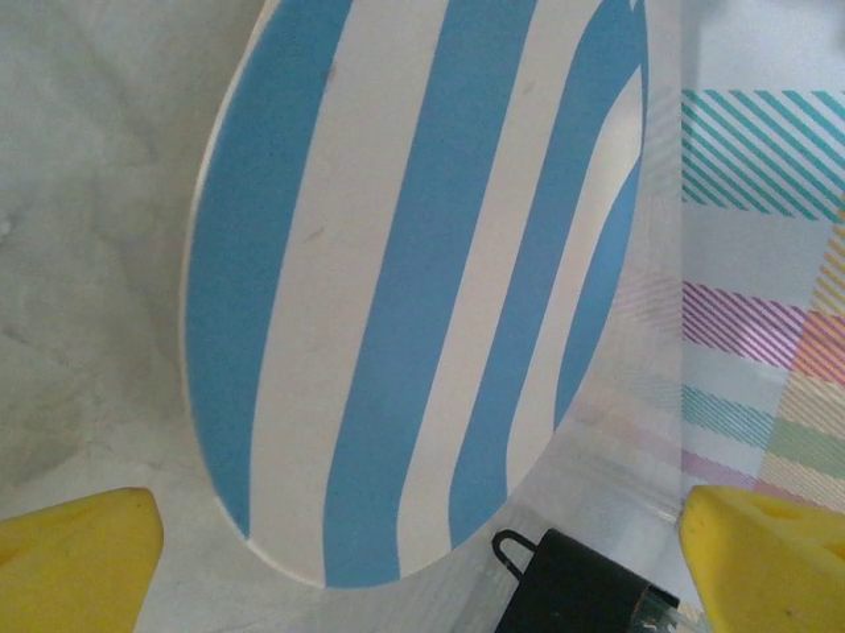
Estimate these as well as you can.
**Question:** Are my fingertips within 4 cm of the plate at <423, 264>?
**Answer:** No.

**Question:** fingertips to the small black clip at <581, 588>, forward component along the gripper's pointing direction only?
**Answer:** Close to 0.091 m.

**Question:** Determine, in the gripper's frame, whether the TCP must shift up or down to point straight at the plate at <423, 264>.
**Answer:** In the end effector's frame, the vertical direction toward the plate at <423, 264> is up.

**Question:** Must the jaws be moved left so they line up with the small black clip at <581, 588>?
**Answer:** No.

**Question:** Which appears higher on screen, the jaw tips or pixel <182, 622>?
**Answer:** In the frame, the jaw tips appear higher than pixel <182, 622>.

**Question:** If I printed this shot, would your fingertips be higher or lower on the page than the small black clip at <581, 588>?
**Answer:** The fingertips are higher in the shot.

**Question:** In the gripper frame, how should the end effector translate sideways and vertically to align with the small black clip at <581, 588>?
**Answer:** It's 0.077 m to the right and 0.145 m down.

